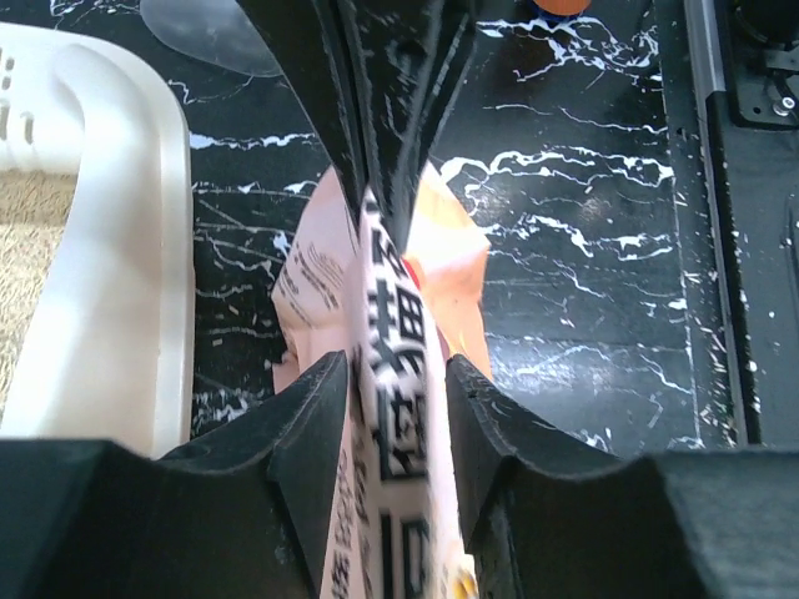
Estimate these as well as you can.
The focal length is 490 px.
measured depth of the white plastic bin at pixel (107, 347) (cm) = 19
